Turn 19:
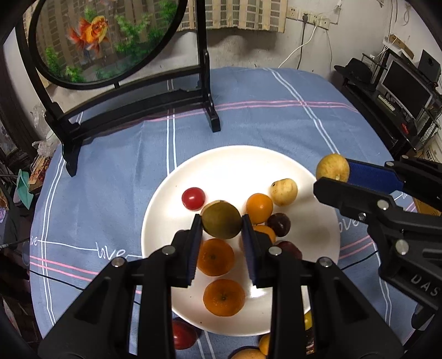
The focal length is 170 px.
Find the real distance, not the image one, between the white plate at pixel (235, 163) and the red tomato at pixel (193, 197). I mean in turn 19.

8.3 cm

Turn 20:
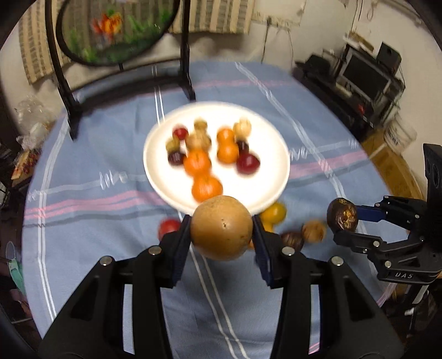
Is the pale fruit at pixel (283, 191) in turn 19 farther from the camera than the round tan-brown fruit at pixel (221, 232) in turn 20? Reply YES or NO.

YES

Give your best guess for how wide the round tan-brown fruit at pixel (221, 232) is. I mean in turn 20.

4.0 cm

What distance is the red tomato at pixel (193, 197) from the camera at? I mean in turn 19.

21.1 cm

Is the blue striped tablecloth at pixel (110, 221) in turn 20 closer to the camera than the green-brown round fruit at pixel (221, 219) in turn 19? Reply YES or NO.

NO

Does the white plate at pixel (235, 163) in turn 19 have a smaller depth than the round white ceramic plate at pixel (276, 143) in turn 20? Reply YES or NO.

YES

